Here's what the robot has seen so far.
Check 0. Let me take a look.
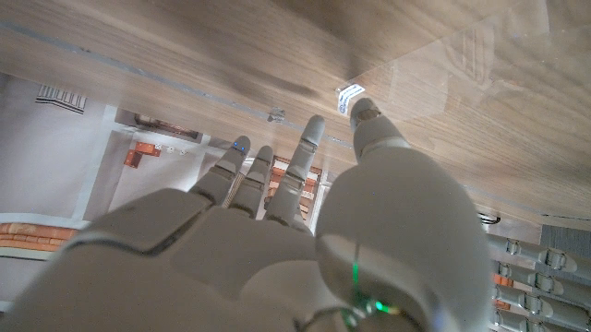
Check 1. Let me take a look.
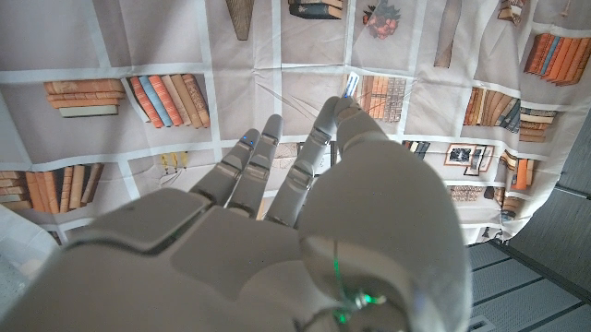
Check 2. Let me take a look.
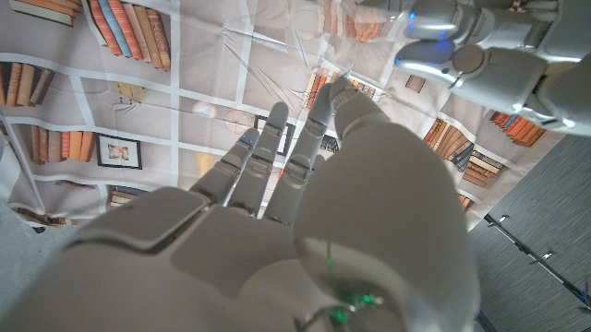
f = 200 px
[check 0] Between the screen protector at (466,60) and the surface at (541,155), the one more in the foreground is the screen protector at (466,60).
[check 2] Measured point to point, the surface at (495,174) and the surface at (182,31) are 1088mm apart.
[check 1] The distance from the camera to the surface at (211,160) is 510mm.
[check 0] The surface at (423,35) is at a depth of 96mm.
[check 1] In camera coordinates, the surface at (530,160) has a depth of 749mm.
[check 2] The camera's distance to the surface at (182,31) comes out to 449mm.
